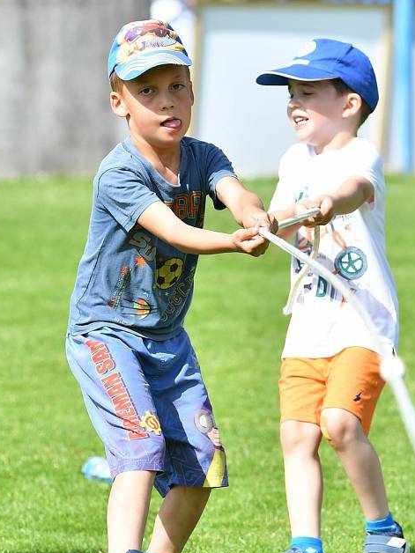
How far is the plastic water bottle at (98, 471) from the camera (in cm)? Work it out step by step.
Edges: (81, 470), (110, 470)
Actual size: about 12.6 cm
Size in the image = 110 - 81 = 29 px
Focal length: about 2690 px
Distance from the camera = focal length * actual size / size in the image = 2690 * 12.6 / 29 = 1168.8 cm
